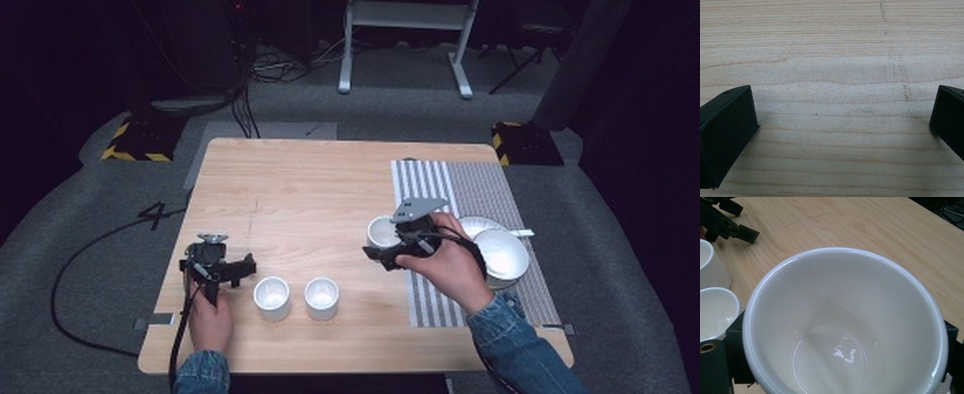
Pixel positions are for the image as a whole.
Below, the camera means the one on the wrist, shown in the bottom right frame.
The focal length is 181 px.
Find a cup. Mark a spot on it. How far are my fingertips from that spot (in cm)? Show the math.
Where the fingertips would meet: at (830, 308), depth: about 11.2 cm
Cup: at (845, 323), depth: about 11.2 cm
Forward = object depth - fingertip depth = 11.2 - 11.2 = 0.0 cm
Right of the fingertips: about 1.0 cm
Down from the fingertips: about 0.9 cm
Straight-line distance = sqrt(forward^2 + right^2 + down^2) = sqrt(0.0^2 + 1.0^2 + 0.9^2) = 1.3 cm
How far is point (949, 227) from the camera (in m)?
0.379
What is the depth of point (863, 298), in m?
0.097
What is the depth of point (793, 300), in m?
0.093
